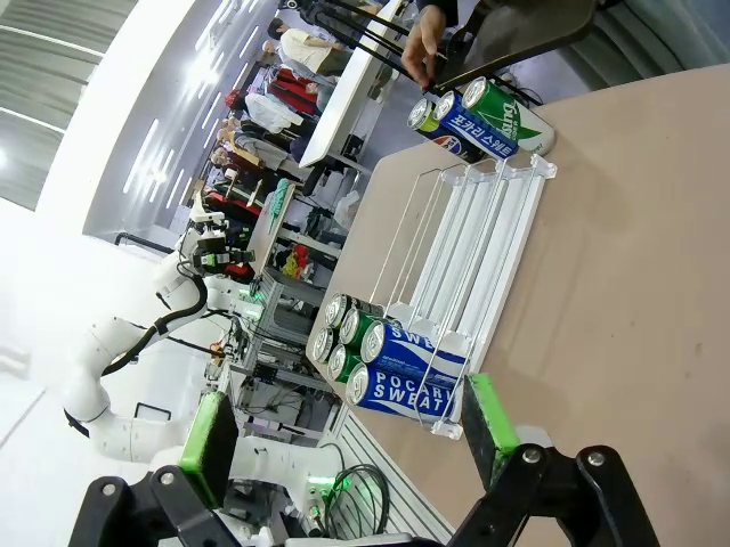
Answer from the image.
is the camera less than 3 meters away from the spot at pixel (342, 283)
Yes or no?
Yes.
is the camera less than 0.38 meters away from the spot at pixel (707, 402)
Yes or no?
Yes.
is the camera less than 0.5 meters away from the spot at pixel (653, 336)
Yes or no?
Yes.
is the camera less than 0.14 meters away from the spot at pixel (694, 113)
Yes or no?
No.
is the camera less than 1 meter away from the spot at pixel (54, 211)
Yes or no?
No.
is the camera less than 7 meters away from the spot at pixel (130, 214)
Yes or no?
Yes.
